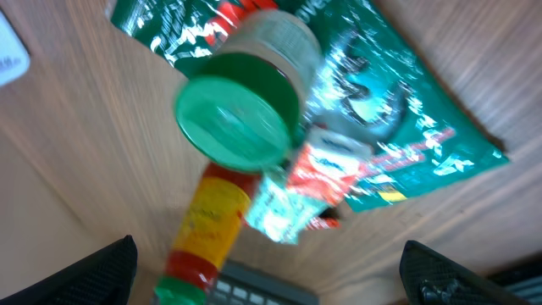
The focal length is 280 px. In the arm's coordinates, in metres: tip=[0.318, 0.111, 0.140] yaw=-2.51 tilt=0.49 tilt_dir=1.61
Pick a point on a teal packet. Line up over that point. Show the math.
Teal packet: pixel (378, 101)
Spot straight below the gripper: (325, 68)
Error right in the picture ≈ 0.040 m
Error up in the picture ≈ -0.027 m
Picture right, in the arm's axes = (cos(yaw), sin(yaw)) = (cos(-2.51), sin(-2.51)) = (-0.807, -0.590)
Picture up, in the arm's axes = (-sin(yaw), cos(yaw)) = (0.590, -0.807)
Move = error right × picture right + error up × picture up = 0.040 × (-0.807, -0.590) + (-0.027) × (0.590, -0.807) = (-0.048, -0.002) m
Target = tip + move = (0.318, 0.111) + (-0.048, -0.002) = (0.270, 0.109) m
Distance to move = √((-0.048)² + (-0.002)²) = 0.048 m
Already lined up (within 0.02 m)? 0.048 ≥ 0.02, so no
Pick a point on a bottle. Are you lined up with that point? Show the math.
Bottle: pixel (212, 224)
Spot straight below the gripper: (325, 68)
Error right in the picture ≈ -0.070 m
Error up in the picture ≈ -0.127 m
Picture right, in the arm's axes = (cos(yaw), sin(yaw)) = (cos(-2.51), sin(-2.51)) = (-0.807, -0.590)
Picture up, in the arm's axes = (-sin(yaw), cos(yaw)) = (0.590, -0.807)
Move = error right × picture right + error up × picture up = -0.070 × (-0.807, -0.590) + (-0.127) × (0.590, -0.807) = (-0.018, 0.144) m
Target = tip + move = (0.318, 0.111) + (-0.018, 0.144) = (0.300, 0.255) m
Distance to move = √((-0.018)² + 0.144²) = 0.145 m
Lined up (within 0.02 m)? 0.145 ≥ 0.02, so no
